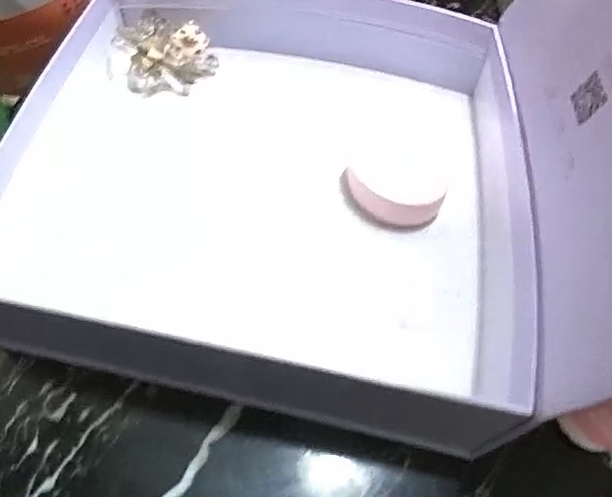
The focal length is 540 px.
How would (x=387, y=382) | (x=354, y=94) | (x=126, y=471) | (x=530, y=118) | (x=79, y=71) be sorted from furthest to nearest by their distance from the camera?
(x=354, y=94) > (x=79, y=71) > (x=530, y=118) > (x=126, y=471) > (x=387, y=382)

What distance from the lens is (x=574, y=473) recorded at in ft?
0.69

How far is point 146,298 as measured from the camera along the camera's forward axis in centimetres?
22.8

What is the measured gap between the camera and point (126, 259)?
0.782 feet

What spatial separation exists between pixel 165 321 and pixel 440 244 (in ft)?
0.44

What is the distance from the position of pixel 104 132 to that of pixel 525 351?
234 millimetres

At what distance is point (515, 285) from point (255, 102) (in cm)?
17.1

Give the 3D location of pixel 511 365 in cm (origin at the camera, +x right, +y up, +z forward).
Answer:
(7.8, -3.7, 18.8)

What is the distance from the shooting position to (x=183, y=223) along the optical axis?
251mm

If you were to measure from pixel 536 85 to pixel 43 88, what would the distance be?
224 mm

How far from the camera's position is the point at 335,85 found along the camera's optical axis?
0.31 metres

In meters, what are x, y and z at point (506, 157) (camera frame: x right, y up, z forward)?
(0.097, 0.048, 0.246)

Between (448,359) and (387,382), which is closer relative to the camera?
(387,382)

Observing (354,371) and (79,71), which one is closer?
(354,371)

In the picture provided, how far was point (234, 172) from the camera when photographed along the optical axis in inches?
10.63

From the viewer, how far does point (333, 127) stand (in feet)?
0.96

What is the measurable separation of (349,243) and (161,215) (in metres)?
0.09

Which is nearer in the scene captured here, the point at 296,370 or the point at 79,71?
the point at 296,370

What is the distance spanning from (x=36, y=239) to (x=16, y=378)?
0.235 feet

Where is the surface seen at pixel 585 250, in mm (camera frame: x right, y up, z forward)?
(95, 6, 166)

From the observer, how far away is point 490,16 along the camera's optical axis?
0.39 meters

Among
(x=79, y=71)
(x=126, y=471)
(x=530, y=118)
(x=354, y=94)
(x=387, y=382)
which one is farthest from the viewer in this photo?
(x=354, y=94)

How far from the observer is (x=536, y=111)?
0.22 m
